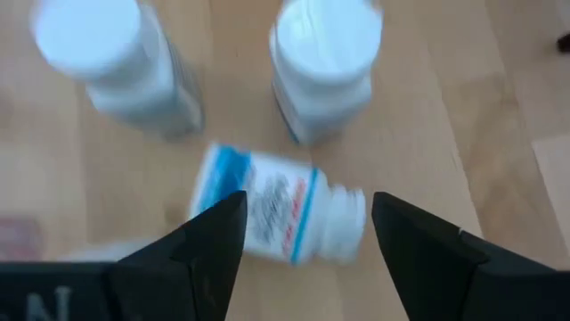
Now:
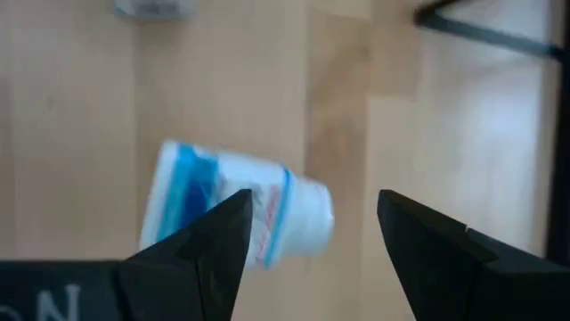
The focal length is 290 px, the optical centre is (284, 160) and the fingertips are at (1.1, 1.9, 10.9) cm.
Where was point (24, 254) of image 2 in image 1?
out of view
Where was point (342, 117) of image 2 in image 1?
[507, 171]
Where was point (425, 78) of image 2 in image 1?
out of view
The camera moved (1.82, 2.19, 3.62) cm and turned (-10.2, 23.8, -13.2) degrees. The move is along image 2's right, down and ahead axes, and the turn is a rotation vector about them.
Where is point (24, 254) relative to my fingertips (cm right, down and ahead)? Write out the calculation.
Match in image 1: out of view, so can't triangulate
Depth by eye ≈ 12.3 cm
Right of the camera ≈ -11.2 cm
Down from the camera ≈ 4.0 cm
Offset = (right, down, depth) - fingertips = (-11.2, 4.0, 12.3) - (1.1, 1.9, 10.9) = (-12.3, 2.1, 1.4) cm
Between the fingers? no
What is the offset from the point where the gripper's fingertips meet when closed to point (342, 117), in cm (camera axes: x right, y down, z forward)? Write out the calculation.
Match in image 1: (507, 171)
Lens distortion: small
Corrected for the turn = (507, 171) rotated by (10.2, -23.8, 13.2) degrees = (354, 151)
Disparity in y = 151 - 117 = 34 px
Pixels from centre = 151 - 160 = -9 px
Depth = (focal length · move down - pixels from centre · move ahead) / disparity = (290 · 2.19 - (-9) · 3.62) / 34 = (635.1 - (-32.58)) / 34 = 667.68 / 34 = 19.6 cm
Right of the camera = (x - centre x) · depth / focal length = (342 - 284) · 19.6 / 290 = 3.9 cm
Down from the camera = (y - centre y) · depth / focal length = (117 - 160) · 19.6 / 290 = -2.9 cm
Offset = (right, down, depth) - fingertips = (3.9, -2.9, 19.6) - (1.1, 1.9, 10.9) = (2.8, -4.8, 8.7) cm
Between the fingers? no
